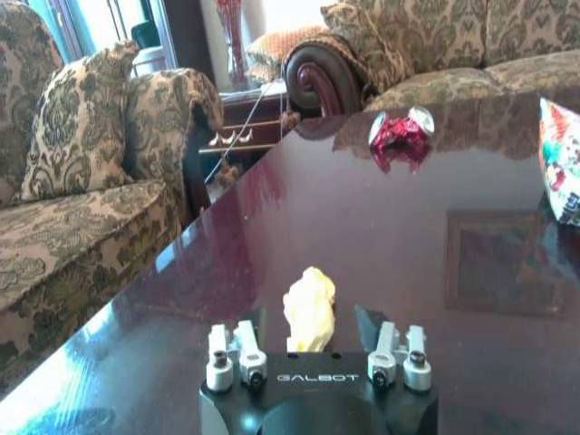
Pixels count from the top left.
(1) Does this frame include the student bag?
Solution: nope
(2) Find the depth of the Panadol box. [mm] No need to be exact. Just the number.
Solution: Panadol box not found
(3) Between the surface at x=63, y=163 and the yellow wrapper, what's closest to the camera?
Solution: yellow wrapper
